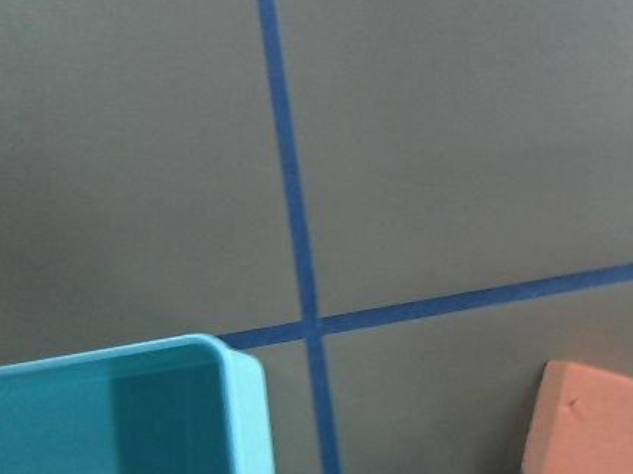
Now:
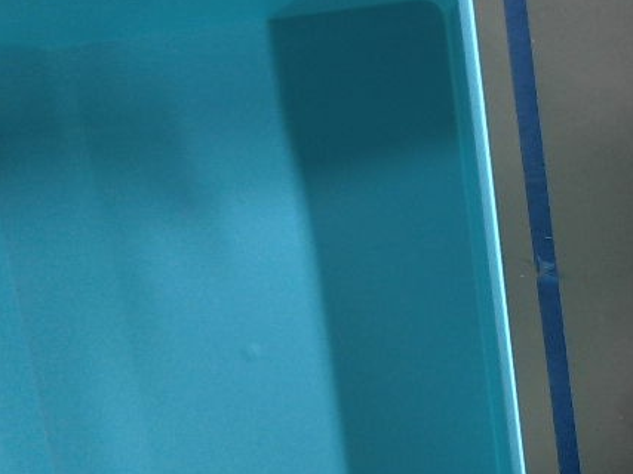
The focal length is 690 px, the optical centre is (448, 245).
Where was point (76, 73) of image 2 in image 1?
out of view
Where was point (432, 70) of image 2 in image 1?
out of view
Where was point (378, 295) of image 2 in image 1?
out of view
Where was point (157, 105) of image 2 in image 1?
out of view
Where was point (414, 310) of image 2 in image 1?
out of view
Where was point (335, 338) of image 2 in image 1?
out of view
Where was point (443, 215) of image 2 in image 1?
out of view
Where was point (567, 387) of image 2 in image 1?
out of view
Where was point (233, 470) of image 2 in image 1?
out of view
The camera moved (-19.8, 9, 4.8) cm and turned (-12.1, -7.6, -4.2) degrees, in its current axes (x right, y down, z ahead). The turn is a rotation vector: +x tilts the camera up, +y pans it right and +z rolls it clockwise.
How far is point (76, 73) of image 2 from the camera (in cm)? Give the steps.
Same point in image 1: out of view, so can't triangulate
Depth ≈ 31.5 cm
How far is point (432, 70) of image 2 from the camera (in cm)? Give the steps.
Same point in image 1: out of view, so can't triangulate
Depth ≈ 30.8 cm
